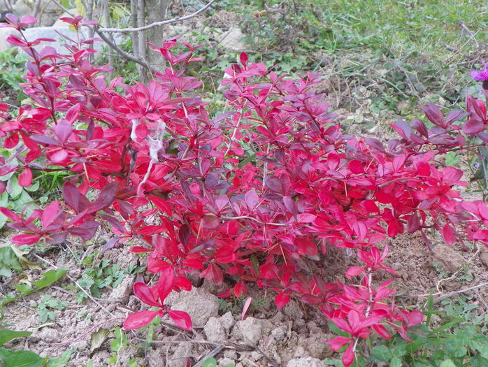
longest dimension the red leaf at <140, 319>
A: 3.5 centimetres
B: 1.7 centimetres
A
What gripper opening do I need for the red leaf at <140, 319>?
1.4 centimetres
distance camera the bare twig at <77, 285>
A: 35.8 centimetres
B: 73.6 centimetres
B
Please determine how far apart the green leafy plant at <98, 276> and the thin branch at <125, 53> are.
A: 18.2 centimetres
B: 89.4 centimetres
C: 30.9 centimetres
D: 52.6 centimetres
C
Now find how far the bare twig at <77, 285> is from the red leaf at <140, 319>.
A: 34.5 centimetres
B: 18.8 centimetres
B
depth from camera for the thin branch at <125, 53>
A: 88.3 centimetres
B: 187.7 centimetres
A
